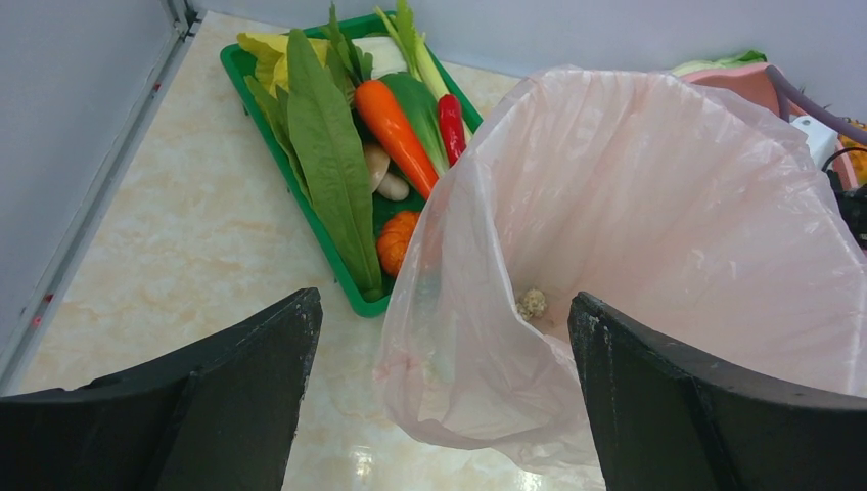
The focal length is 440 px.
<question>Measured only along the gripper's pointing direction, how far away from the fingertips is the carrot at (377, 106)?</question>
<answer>33.2 cm.</answer>
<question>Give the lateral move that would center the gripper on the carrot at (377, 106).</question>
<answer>Left 6.7 cm.</answer>
